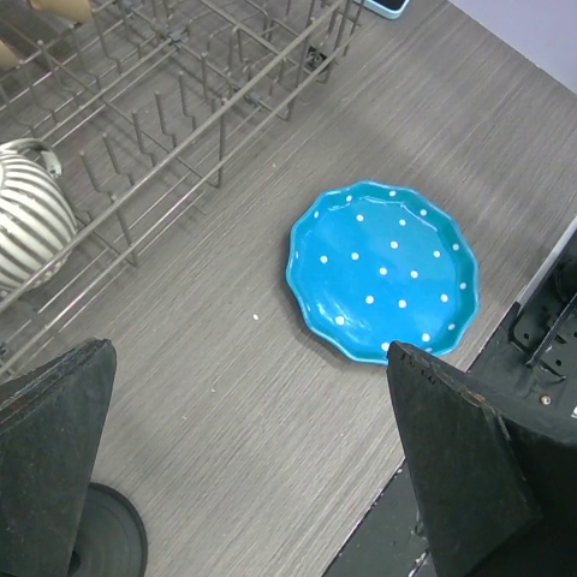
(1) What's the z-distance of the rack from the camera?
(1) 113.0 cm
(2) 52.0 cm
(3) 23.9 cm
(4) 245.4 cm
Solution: (2) 52.0 cm
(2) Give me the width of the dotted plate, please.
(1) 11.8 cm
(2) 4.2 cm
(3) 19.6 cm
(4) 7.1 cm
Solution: (3) 19.6 cm
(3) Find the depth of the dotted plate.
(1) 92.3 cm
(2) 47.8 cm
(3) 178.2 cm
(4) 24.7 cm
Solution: (2) 47.8 cm
